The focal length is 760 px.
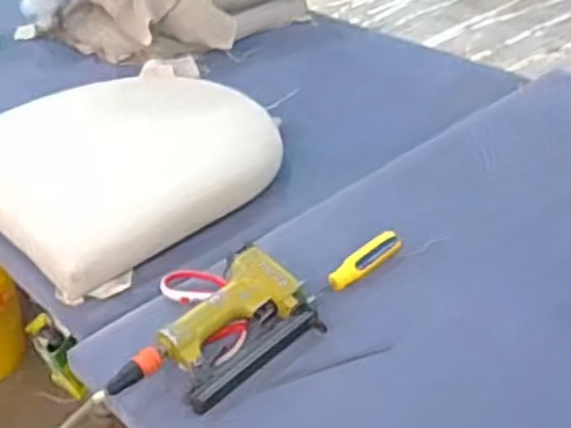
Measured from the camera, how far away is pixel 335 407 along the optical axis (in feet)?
2.723

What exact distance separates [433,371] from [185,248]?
14.33 inches

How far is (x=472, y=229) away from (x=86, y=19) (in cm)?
102.6

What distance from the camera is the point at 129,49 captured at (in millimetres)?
1558

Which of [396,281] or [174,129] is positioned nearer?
[396,281]

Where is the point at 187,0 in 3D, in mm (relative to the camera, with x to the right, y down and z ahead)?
(-195, -427, 1513)

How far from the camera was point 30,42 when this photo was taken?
1.670 m

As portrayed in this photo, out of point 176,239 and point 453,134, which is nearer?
point 176,239

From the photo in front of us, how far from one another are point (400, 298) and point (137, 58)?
89.0cm

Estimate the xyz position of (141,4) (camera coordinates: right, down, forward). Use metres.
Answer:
(-0.282, -0.411, 1.484)

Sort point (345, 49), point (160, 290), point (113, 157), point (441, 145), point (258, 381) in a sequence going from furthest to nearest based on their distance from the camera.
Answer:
point (345, 49), point (441, 145), point (113, 157), point (160, 290), point (258, 381)

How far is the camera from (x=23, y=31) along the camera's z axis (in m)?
1.704

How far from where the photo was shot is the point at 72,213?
3.204 feet

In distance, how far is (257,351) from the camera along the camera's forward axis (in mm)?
814

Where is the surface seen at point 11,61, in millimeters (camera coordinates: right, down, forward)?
(-571, -318, 1571)

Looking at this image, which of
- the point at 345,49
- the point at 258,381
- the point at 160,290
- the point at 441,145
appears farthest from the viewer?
the point at 345,49

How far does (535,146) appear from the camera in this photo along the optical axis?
1192 millimetres

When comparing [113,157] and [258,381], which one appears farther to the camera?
[113,157]

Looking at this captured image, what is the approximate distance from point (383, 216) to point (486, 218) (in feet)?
0.446

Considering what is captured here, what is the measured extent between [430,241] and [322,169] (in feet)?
0.843

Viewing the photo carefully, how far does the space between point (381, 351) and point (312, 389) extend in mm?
94

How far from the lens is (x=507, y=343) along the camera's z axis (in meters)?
0.864

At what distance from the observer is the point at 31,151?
3.484ft
